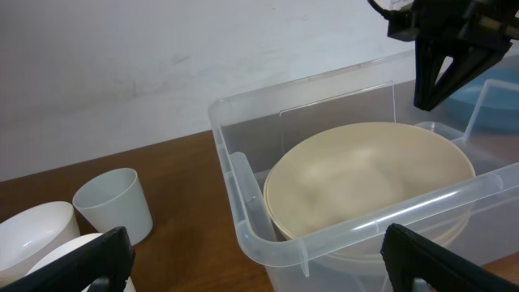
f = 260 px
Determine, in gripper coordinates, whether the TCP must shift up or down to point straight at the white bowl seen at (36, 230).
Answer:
down
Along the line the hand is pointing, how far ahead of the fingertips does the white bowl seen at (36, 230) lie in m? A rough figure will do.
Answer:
0.21 m
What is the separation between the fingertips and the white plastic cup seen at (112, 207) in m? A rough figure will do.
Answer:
0.26 m
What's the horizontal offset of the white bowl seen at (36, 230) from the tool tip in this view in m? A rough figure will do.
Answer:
0.32 m to the left
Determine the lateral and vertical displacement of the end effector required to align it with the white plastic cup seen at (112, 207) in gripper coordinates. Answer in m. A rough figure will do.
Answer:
0.17 m to the left, then 0.12 m down
